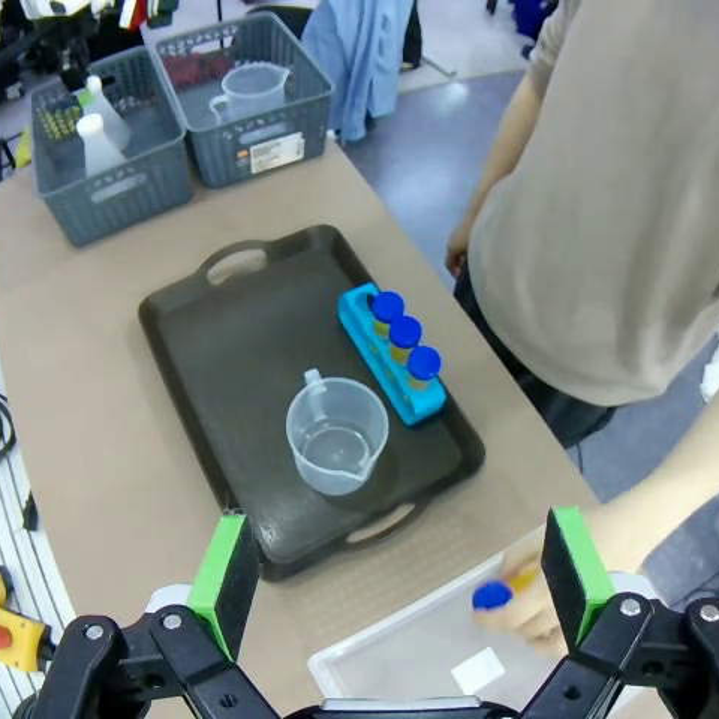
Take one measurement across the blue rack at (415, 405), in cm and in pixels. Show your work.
Real span ≈ 17.4 cm
Edge pixels: (350, 291), (431, 415)
Apparent span = √((431 − 350)² + (415 − 291)²) = 148 px
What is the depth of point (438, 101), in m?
2.307
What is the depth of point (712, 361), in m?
1.779
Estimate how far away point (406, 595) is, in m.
0.546
